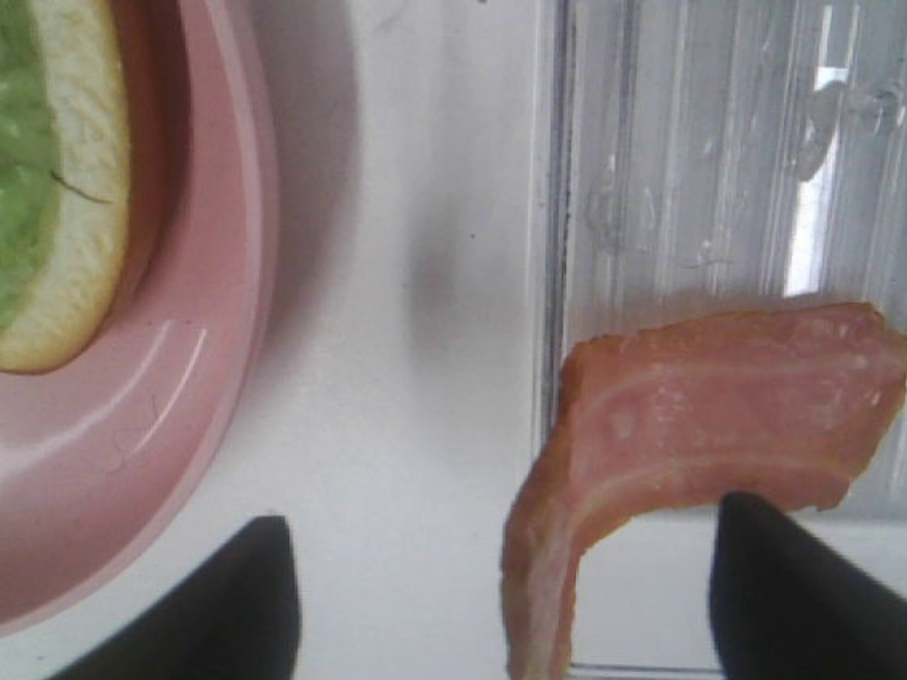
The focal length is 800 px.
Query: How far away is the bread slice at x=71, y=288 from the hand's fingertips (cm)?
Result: 9.2 cm
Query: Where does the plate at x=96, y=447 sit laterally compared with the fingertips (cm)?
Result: left by 8.8 cm
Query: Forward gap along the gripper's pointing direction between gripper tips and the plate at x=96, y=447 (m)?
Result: 0.064 m
